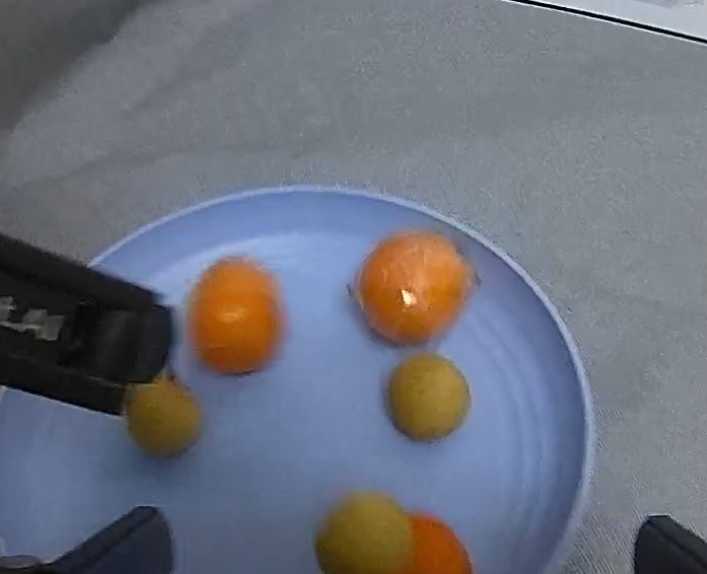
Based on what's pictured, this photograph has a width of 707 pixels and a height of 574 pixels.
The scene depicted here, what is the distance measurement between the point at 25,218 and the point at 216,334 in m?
0.143

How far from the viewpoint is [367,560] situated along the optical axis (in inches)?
7.57

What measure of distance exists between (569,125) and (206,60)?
0.203m

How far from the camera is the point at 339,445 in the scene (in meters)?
0.247

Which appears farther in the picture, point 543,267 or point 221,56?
point 221,56

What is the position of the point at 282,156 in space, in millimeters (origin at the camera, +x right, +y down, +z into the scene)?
(-33, -60, 346)

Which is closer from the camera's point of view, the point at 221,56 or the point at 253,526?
the point at 253,526

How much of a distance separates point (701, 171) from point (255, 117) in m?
0.217

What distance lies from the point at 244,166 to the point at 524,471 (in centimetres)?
19.0

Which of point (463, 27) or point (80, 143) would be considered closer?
point (80, 143)

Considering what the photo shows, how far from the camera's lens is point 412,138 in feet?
1.145

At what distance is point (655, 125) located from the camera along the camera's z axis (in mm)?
349

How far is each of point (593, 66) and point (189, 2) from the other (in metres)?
0.245

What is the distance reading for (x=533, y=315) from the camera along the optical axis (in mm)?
254

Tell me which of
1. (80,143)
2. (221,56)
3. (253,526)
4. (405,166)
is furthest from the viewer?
(221,56)

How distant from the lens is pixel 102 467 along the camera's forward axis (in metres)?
0.246

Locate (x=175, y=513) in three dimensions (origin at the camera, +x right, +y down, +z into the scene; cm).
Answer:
(-5.9, 7.3, 23.5)

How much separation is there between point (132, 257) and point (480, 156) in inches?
6.28

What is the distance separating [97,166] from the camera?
355 mm

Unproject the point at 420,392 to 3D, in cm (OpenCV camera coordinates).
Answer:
(2.1, 3.4, 24.0)

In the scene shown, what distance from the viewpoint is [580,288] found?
28.7 cm

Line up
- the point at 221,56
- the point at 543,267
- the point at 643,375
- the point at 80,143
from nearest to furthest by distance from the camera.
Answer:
the point at 643,375 < the point at 543,267 < the point at 80,143 < the point at 221,56

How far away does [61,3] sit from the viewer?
1.116 feet
